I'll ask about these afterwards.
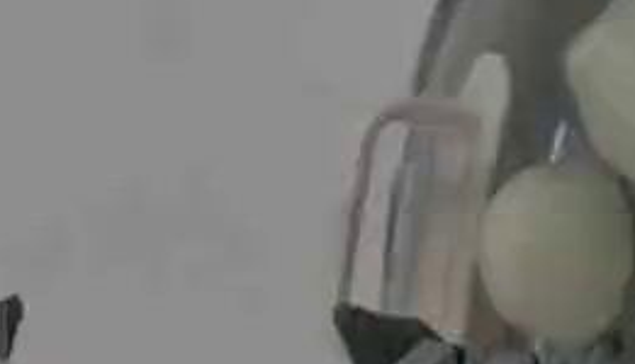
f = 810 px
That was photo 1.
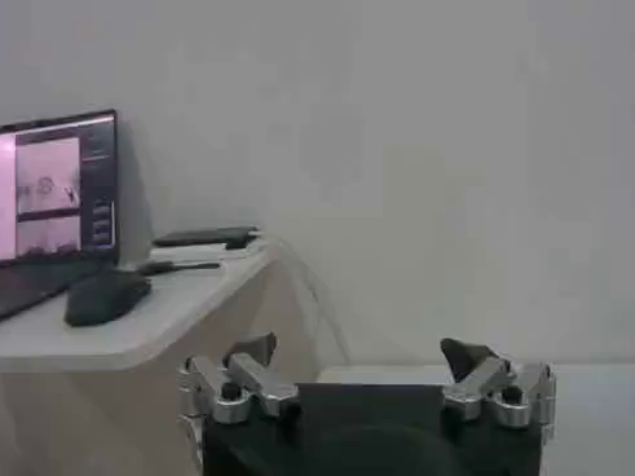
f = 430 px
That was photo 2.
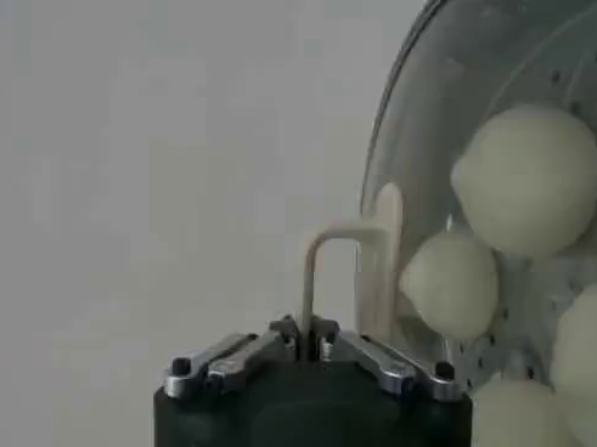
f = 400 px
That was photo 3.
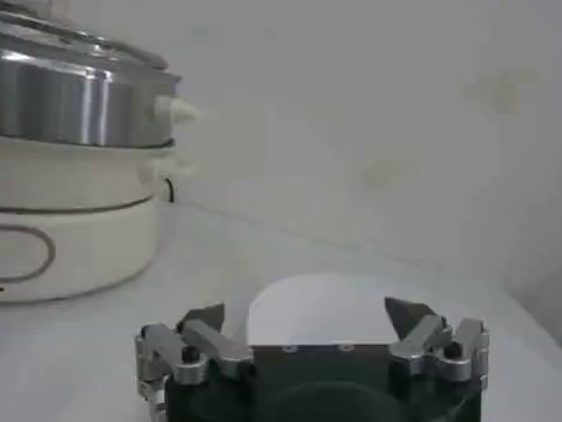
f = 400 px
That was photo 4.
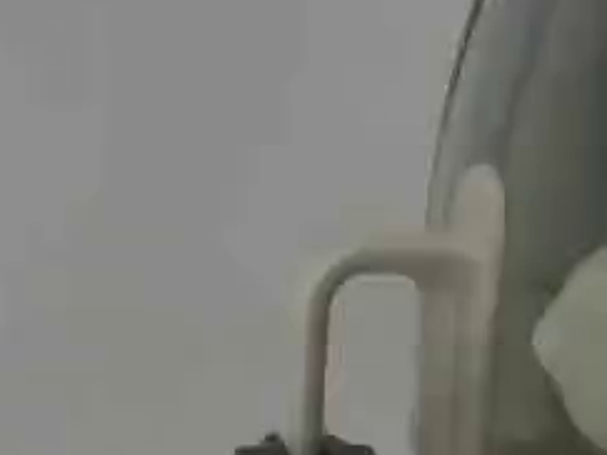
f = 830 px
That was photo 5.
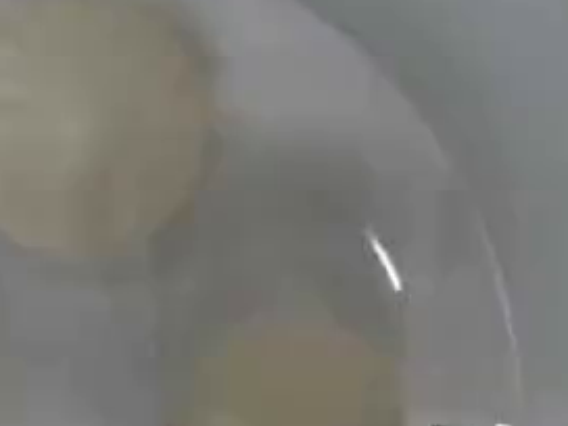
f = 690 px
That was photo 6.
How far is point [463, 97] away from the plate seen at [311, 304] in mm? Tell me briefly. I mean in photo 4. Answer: Approximately 424mm.
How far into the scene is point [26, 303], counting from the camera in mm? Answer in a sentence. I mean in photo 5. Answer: It's about 505mm away.
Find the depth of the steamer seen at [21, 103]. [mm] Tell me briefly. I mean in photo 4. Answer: Somewhere near 315mm.
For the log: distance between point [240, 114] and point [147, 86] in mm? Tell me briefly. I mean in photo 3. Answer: About 115mm, straight-line.
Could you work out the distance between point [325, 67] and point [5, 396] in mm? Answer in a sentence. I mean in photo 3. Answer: My estimate is 584mm.
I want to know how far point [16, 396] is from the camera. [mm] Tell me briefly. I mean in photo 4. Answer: 269mm from the camera.
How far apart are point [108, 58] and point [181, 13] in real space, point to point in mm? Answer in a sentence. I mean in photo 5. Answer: The distance is about 51mm.
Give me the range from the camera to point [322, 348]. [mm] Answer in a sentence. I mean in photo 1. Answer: Its depth is about 610mm.
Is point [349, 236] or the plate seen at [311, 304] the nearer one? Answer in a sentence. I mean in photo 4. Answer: It's the plate seen at [311, 304].
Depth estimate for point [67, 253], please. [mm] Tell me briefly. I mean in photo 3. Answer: Somewhere near 495mm.
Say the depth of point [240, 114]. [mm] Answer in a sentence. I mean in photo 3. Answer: I'd say 491mm.
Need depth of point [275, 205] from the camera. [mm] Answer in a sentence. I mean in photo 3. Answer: That's 510mm.
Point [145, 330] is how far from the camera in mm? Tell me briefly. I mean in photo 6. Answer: 231mm.
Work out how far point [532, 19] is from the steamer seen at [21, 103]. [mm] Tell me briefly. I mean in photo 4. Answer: Somewhere around 672mm.
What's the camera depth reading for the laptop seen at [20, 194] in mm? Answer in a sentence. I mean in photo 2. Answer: It's 770mm away.
